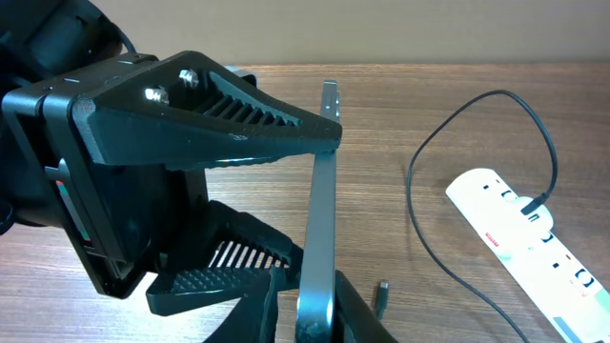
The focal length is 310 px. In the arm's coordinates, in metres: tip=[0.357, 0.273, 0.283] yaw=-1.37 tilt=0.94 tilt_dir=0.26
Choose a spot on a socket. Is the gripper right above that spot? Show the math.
Socket: pixel (524, 233)
Spot straight below the gripper: (323, 325)
Error right in the image ≈ 0.216 m
Error up in the image ≈ 0.084 m
Image right, in the arm's axes = (cos(yaw), sin(yaw)) = (cos(-1.37), sin(-1.37)) = (0.199, -0.980)
Image up, in the arm's axes = (-sin(yaw), cos(yaw)) = (0.980, 0.199)
Move = error right · image right + error up · image up = 0.216 · (0.199, -0.980) + 0.084 · (0.980, 0.199) = (0.125, -0.195) m
Goal = tip + move = (0.357, 0.273) + (0.125, -0.195) = (0.482, 0.078) m
Length of the move = √(0.125² + (-0.195)²) = 0.232 m
Lined up (within 0.02 m)? 0.232 ≥ 0.02, so no
